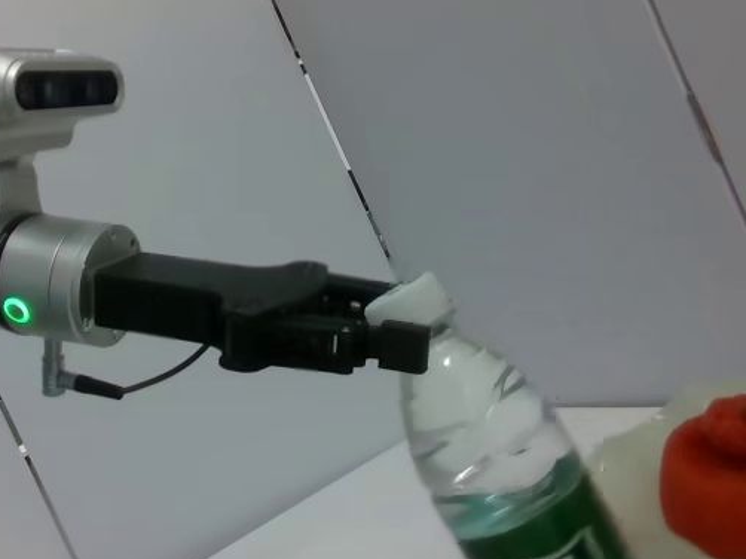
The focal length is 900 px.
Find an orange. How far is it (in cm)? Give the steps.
Location: (706, 467)
Edges: (702, 414), (702, 550)
Size in pixels = 550 - 414 = 136 px
Physical size ≈ 6.7 cm
Distance = focal length · physical size / size in pixels = 900 · 6.7 / 136 = 44.3 cm
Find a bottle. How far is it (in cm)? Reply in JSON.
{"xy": [508, 489], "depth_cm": 34.0}
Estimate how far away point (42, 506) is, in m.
0.807
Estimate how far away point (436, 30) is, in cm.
73.2
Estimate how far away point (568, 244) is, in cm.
71.1
